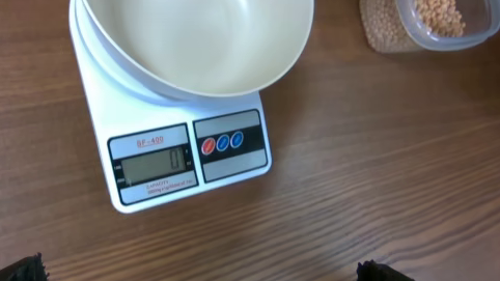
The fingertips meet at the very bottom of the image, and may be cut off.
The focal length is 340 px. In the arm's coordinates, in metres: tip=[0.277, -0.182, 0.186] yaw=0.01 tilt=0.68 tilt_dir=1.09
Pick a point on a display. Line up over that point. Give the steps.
Display: pixel (149, 160)
Where the gripper would land: (123, 228)
Offset right in the picture ≈ 0.017 m
Offset up in the picture ≈ 0.056 m
Picture right, in the arm's axes = (cos(yaw), sin(yaw)) = (cos(0.01), sin(0.01)) = (1.000, 0.010)
Picture up, in the arm's axes = (-sin(yaw), cos(yaw)) = (-0.010, 1.000)
Move = offset right × picture right + offset up × picture up = 0.017 × (1.000, 0.010) + 0.056 × (-0.010, 1.000) = (0.016, 0.056) m
Target = tip + move = (0.277, -0.182) + (0.016, 0.056) = (0.293, -0.126) m
Distance to move = √(0.016² + 0.056²) = 0.058 m
Lined up to begin with (within 0.02 m)? 0.058 ≥ 0.02, so no
